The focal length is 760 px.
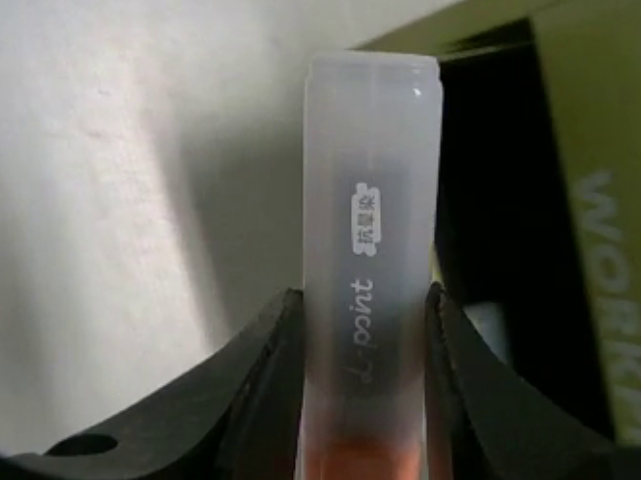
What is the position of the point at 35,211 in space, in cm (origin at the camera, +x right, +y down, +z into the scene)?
(-12.0, -1.3, 33.4)

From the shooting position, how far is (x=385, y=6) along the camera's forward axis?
399mm

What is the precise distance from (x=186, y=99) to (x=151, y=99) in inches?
0.62

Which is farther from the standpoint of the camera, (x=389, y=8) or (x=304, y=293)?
(x=389, y=8)

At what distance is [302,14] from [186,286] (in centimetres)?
14.6

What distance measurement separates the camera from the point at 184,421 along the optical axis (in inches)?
3.34

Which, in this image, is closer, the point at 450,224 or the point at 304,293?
the point at 304,293

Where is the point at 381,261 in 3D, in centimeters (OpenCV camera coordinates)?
(1.1, 0.4, 13.5)

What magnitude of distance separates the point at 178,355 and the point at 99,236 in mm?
65

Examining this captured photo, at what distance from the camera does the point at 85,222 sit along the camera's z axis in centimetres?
34.2

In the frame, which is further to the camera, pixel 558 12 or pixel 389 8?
pixel 389 8

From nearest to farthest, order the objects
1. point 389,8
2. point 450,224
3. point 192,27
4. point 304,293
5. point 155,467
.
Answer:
point 155,467, point 304,293, point 450,224, point 192,27, point 389,8

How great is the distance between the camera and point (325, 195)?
135mm

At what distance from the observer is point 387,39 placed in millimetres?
347

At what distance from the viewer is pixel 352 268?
0.446 ft

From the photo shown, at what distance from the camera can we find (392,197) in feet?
0.43

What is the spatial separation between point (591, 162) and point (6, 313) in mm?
244

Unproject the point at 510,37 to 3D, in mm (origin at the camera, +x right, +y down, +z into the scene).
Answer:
(72, -77, 280)

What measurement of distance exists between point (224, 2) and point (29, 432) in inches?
8.36

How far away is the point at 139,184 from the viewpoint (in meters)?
0.35

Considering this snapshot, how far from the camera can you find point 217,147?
364 mm

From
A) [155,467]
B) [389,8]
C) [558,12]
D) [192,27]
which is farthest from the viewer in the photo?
[389,8]

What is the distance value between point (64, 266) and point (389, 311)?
0.24 metres
